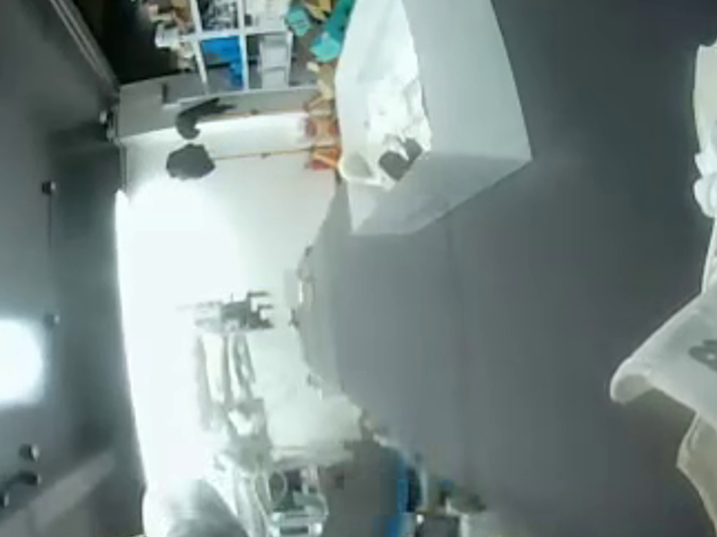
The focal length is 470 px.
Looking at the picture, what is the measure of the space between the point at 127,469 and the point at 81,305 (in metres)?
1.792

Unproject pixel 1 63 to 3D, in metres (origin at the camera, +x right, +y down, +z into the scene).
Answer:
(-2.594, -1.785, 2.572)

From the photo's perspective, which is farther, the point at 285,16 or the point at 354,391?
the point at 285,16

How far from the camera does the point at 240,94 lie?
4.894 metres

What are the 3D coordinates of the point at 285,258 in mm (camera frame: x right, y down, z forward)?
(-759, -113, 4872)

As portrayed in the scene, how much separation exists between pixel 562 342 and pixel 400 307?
0.513 m

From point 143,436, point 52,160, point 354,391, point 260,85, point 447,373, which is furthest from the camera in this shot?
point 260,85

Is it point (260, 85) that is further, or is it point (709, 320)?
point (260, 85)

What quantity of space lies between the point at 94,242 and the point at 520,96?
4963mm

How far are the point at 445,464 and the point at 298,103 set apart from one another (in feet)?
16.042

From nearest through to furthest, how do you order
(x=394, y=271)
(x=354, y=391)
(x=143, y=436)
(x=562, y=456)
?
(x=562, y=456) < (x=394, y=271) < (x=354, y=391) < (x=143, y=436)

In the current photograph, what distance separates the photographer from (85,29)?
3.606 m

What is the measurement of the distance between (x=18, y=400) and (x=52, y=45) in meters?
3.138

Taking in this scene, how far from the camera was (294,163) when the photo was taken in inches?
201.23

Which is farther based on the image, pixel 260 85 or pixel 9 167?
pixel 260 85

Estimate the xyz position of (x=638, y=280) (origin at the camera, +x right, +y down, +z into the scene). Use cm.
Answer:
(19.1, -0.2, 28.3)

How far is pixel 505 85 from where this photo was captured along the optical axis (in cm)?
41.0

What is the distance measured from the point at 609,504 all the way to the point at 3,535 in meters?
3.310

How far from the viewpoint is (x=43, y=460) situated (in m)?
2.891

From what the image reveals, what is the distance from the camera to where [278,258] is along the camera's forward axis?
4.855 m

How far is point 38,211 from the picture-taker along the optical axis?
11.488 feet

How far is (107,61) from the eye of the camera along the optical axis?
4.534 metres

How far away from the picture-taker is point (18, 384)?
2520mm
